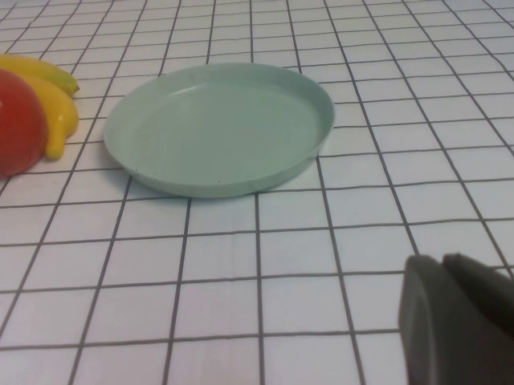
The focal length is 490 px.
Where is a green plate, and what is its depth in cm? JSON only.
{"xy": [218, 129], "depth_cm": 41.3}
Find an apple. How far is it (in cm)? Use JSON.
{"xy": [18, 120], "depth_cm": 35.0}
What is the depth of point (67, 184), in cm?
37.0
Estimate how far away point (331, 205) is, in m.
0.337
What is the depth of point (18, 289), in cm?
29.4
